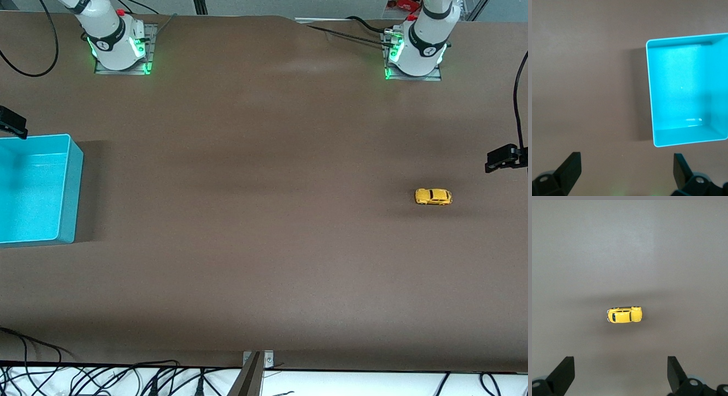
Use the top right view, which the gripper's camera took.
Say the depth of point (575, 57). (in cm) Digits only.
53.1

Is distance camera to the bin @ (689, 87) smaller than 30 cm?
no

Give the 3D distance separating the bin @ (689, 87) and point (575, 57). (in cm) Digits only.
40.2

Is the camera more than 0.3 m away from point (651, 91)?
yes

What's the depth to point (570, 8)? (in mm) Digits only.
498

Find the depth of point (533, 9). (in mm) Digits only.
501

